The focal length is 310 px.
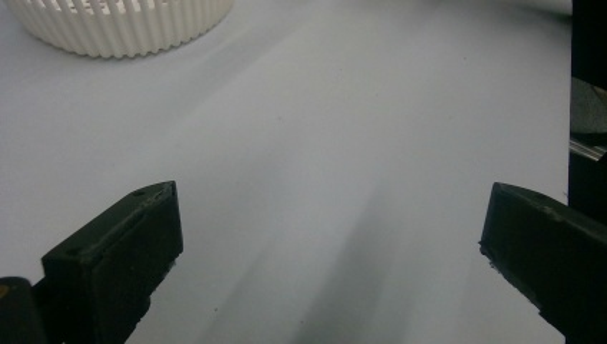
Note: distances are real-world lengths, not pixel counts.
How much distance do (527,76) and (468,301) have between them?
21.2 centimetres

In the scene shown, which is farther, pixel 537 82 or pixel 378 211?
pixel 537 82

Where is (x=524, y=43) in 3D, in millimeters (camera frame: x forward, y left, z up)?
(289, -208, 121)

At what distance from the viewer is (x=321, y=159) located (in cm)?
17.7

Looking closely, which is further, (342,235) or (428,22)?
(428,22)

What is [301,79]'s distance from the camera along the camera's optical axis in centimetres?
21.4

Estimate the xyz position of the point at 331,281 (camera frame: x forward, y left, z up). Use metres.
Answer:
(0.139, -0.012, -0.049)

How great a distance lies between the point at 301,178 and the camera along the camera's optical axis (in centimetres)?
16.8

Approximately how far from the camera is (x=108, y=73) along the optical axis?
0.190 meters

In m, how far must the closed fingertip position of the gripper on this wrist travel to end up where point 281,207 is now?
0.049

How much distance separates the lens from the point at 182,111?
0.598 feet

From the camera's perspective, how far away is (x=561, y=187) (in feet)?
0.629

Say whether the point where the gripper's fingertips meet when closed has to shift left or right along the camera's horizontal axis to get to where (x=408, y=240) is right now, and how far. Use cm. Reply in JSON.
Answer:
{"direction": "right", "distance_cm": 4.3}

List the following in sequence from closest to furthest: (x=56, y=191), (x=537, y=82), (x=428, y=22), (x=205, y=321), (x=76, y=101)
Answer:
(x=205, y=321) → (x=56, y=191) → (x=76, y=101) → (x=537, y=82) → (x=428, y=22)

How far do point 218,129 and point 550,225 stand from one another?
0.155 meters

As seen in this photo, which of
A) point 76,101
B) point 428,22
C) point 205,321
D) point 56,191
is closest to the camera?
point 205,321

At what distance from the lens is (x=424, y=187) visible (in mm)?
177

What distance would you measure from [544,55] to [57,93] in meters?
0.381

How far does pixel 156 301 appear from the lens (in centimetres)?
12.4

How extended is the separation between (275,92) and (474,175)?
13.4 cm

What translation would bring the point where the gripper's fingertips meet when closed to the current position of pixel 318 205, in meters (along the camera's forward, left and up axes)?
(0.046, 0.002, -0.010)

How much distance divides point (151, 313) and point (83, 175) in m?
0.077

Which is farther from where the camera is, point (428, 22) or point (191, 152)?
point (428, 22)

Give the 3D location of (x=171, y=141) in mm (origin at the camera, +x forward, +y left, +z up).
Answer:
(169, 72, 17)

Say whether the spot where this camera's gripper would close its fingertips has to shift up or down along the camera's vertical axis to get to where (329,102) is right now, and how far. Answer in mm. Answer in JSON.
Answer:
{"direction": "up", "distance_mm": 53}

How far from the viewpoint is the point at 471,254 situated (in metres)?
0.157
